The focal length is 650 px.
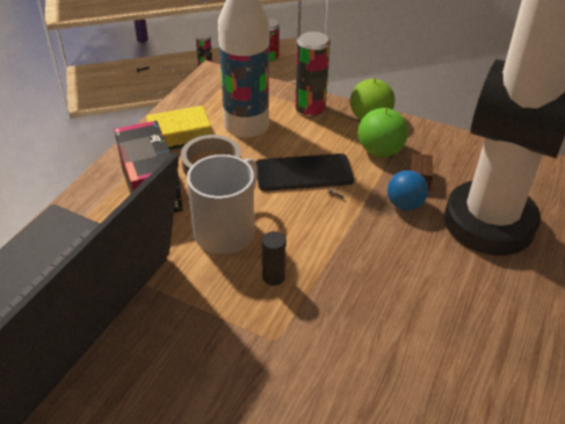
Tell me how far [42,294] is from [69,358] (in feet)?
0.523

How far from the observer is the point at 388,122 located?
97.9 centimetres

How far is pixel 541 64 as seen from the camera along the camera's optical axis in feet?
2.282

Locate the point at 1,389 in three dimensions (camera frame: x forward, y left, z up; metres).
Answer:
(0.602, 0.265, -0.167)

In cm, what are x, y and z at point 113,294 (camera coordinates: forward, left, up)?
(74.3, 19.6, -9.5)

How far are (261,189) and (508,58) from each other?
390 millimetres

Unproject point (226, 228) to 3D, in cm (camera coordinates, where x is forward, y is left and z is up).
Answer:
(83.9, 7.3, -2.1)

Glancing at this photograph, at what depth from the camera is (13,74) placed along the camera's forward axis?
2327 millimetres

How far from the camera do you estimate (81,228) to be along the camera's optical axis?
2.906ft

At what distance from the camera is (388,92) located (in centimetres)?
105.1

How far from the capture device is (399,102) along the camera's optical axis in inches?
87.42

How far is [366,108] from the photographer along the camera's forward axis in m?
1.050

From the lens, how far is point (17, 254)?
84.8 cm

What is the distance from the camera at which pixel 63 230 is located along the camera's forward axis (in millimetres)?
882
